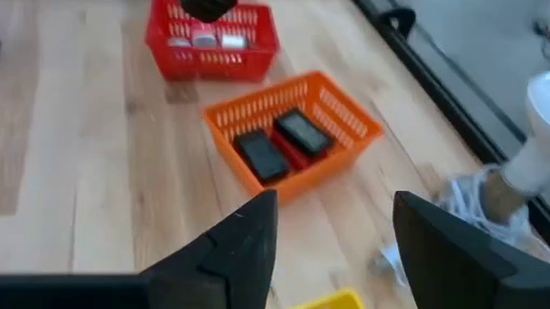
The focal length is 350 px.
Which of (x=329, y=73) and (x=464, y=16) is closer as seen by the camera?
(x=329, y=73)

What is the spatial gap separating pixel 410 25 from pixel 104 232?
573mm

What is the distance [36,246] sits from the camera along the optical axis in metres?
0.30

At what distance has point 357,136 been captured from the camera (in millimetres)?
384

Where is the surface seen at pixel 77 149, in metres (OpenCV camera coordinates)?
(-0.194, -0.006, 0.364)

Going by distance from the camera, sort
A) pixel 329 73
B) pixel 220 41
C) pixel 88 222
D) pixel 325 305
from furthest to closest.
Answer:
pixel 329 73
pixel 220 41
pixel 88 222
pixel 325 305

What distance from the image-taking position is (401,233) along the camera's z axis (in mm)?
96

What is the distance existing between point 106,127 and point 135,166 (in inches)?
2.48

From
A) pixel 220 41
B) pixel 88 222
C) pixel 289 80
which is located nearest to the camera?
pixel 88 222

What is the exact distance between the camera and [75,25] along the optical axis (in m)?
0.49

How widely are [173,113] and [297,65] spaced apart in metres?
0.19

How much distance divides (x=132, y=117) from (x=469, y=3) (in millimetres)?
3283

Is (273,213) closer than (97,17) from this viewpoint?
Yes

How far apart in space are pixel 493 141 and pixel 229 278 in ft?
1.53

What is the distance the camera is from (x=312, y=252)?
1.065 ft

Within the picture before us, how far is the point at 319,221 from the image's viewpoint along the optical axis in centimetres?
34.6

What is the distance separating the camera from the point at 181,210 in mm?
335

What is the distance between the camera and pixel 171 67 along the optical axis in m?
0.43

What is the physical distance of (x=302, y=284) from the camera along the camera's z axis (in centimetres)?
30.4

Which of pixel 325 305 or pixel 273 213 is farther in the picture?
pixel 325 305

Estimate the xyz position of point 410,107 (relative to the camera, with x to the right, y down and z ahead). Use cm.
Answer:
(19.1, -6.5, 47.9)

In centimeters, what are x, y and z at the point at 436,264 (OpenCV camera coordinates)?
(3.6, 2.4, 7.6)

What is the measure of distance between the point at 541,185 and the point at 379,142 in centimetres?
17.9
